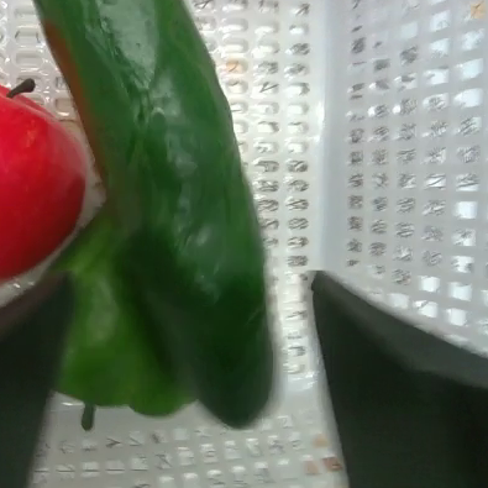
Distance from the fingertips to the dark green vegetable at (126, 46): 7 centimetres.
